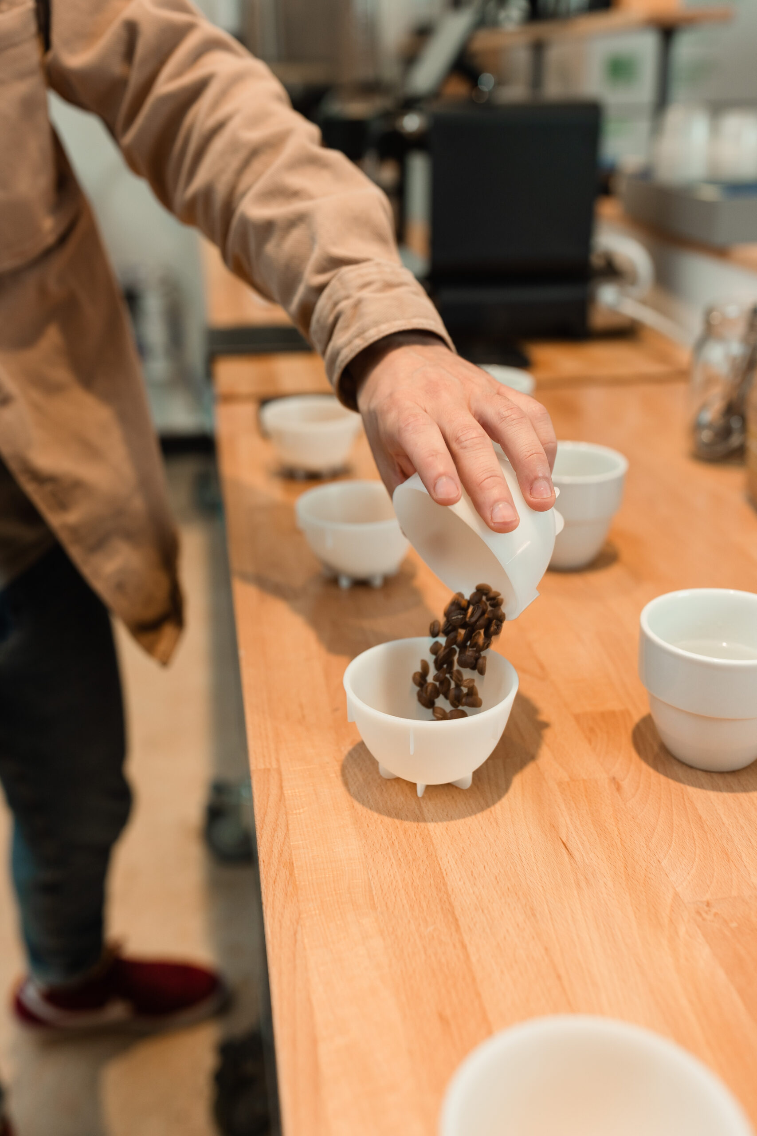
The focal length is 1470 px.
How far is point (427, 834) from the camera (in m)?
0.836
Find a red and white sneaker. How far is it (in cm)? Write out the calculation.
Position in the image: (123, 999)
Edge pixels: (13, 1008), (227, 990)
Apparent size = √((227 - 13)² + (1008 - 990)²) = 215 px
Physical size ≈ 22.7 cm
Distance from the camera = focal length · physical size / apparent size = 1470 · 22.7 / 215 = 155.2 cm
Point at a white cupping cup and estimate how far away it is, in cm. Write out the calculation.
Position in the image: (478, 543)
Edge pixels: (394, 507), (546, 568)
Apparent size = √((546 - 394)² + (568 - 507)²) = 164 px
Physical size ≈ 10.1 cm
Distance from the camera = focal length · physical size / apparent size = 1470 · 10.1 / 164 = 90.5 cm
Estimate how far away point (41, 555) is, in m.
1.285
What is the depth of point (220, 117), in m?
1.088
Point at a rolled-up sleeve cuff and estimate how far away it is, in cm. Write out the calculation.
Position in the image: (368, 316)
Edge pixels: (320, 353), (415, 280)
Apparent size = √((415 - 320)² + (353 - 280)²) = 120 px
Physical size ≈ 8.1 cm
Distance from the camera = focal length · physical size / apparent size = 1470 · 8.1 / 120 = 99.2 cm
